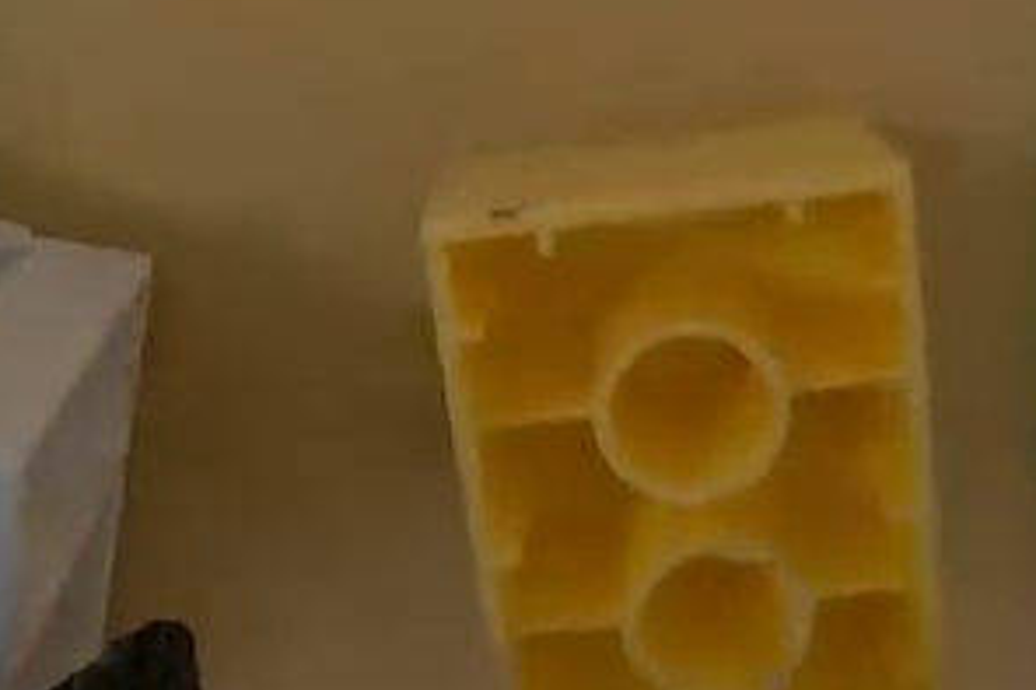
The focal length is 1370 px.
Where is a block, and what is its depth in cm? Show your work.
Position in the image: (684, 369)
Edge pixels: (466, 511), (924, 452)
Span in pixels = sqrt((924 - 466)^2 + (511 - 452)^2) = 462 px
Real span ≈ 3.3 cm
Distance = focal length * real span / span in pixels = 1370 * 3.3 / 462 = 9.8 cm
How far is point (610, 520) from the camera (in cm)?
10.2
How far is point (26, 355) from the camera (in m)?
0.088
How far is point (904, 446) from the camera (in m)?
0.096
